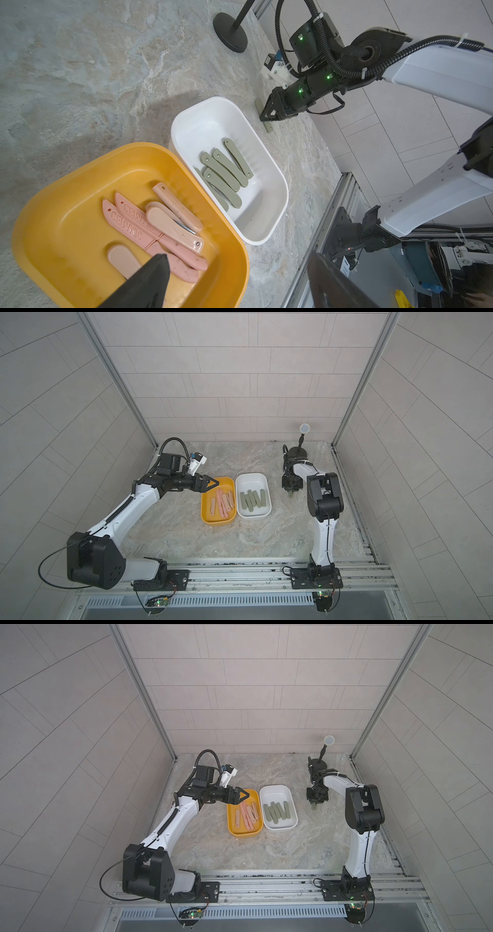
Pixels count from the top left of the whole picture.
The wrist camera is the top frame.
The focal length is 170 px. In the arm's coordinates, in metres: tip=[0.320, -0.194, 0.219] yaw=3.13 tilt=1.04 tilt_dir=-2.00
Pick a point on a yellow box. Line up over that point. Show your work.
Yellow box: pixel (80, 170)
Spot straight below the gripper: (159, 250)
Error right in the picture ~ -0.104 m
Error up in the picture ~ 0.070 m
Picture right, in the arm's axes = (cos(yaw), sin(yaw)) = (cos(3.13), sin(3.13)) = (-1.000, 0.012)
Picture up, in the arm's axes = (-sin(yaw), cos(yaw)) = (-0.012, -1.000)
Move = error right * picture right + error up * picture up = -0.104 * (-1.000, 0.012) + 0.070 * (-0.012, -1.000) = (0.103, -0.071) m
New position = tip + move = (0.320, -0.194) + (0.103, -0.071) = (0.423, -0.265) m
Length of the move = sqrt(0.103**2 + (-0.071)**2) = 0.125 m
Lined up already (within 0.02 m)? 0.125 >= 0.02, so no
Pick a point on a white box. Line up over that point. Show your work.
White box: pixel (213, 120)
Spot straight below the gripper: (159, 250)
Error right in the picture ~ 0.060 m
Error up in the picture ~ 0.233 m
Picture right, in the arm's axes = (cos(yaw), sin(yaw)) = (cos(3.13), sin(3.13)) = (-1.000, 0.012)
Picture up, in the arm's axes = (-sin(yaw), cos(yaw)) = (-0.012, -1.000)
Move = error right * picture right + error up * picture up = 0.060 * (-1.000, 0.012) + 0.233 * (-0.012, -1.000) = (-0.063, -0.232) m
New position = tip + move = (0.320, -0.194) + (-0.063, -0.232) = (0.257, -0.426) m
Length of the move = sqrt((-0.063)**2 + (-0.232)**2) = 0.240 m
Lined up already (within 0.02 m)? 0.240 >= 0.02, so no
